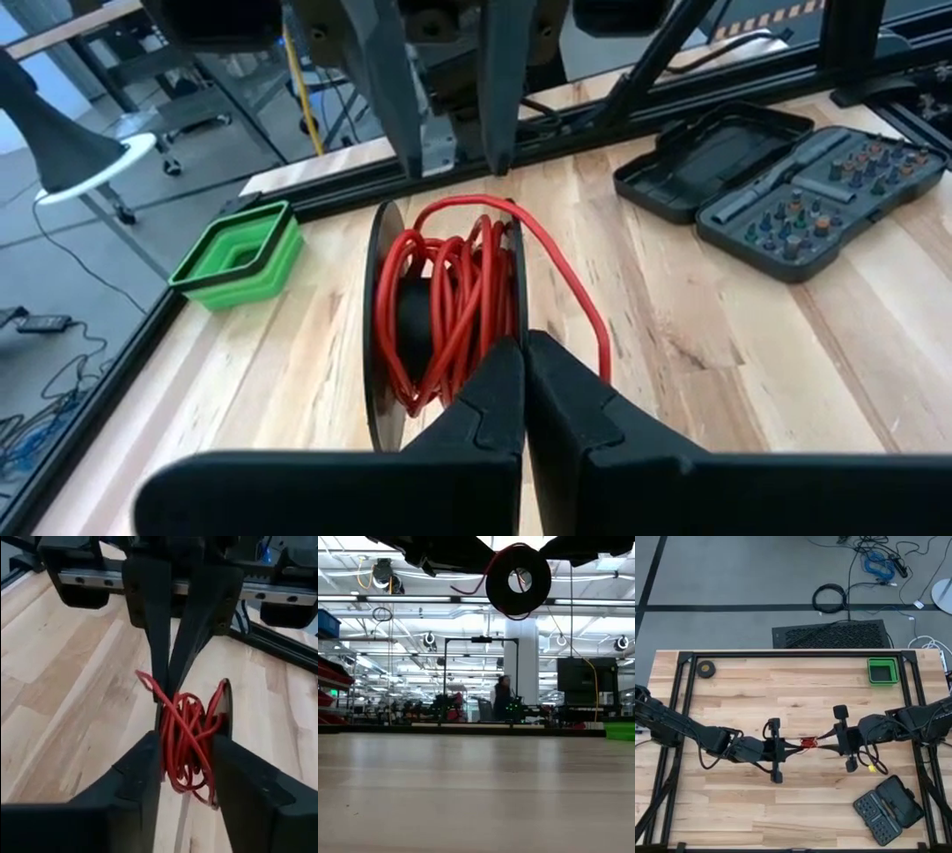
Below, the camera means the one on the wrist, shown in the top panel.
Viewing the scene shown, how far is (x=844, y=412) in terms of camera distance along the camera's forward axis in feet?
0.839

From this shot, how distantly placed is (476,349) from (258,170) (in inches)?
119.75

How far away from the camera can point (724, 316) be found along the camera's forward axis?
1.059 ft

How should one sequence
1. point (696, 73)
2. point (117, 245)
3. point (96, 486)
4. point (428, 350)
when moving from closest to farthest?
point (428, 350), point (96, 486), point (696, 73), point (117, 245)

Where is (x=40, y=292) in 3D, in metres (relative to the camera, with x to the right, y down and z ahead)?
(-2.342, 0.106, 2.544)

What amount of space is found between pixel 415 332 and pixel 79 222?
4011 mm

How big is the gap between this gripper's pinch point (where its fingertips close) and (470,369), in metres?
0.014

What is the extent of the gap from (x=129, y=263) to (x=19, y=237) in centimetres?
157.1

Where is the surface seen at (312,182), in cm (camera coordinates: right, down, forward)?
(-22.8, -12.2, 65.1)

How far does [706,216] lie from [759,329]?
0.103 m

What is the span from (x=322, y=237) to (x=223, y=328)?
0.487 ft

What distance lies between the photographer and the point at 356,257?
521 millimetres

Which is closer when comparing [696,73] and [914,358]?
[914,358]

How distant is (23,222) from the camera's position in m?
3.342

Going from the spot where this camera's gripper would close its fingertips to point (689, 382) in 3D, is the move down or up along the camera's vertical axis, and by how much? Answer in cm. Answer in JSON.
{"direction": "down", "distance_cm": 4.8}

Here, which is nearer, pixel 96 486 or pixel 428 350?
pixel 428 350

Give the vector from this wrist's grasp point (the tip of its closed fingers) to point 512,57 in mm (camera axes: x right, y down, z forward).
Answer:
(-1, -79, 24)

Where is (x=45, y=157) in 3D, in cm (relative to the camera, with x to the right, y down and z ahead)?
(-134.8, -35.4, 147.9)

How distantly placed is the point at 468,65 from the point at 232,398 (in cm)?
37.6

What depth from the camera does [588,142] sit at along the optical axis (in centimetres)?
52.5

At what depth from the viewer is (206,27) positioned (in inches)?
6.38

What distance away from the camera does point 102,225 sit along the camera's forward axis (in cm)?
298.2

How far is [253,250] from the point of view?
578 mm

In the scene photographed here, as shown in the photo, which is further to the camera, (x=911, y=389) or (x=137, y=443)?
(x=137, y=443)

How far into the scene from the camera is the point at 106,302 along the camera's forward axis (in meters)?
2.233

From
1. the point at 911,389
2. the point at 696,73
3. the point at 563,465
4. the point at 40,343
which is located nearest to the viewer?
the point at 563,465

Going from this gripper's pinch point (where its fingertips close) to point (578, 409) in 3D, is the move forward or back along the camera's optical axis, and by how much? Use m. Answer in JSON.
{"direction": "back", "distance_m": 0.041}
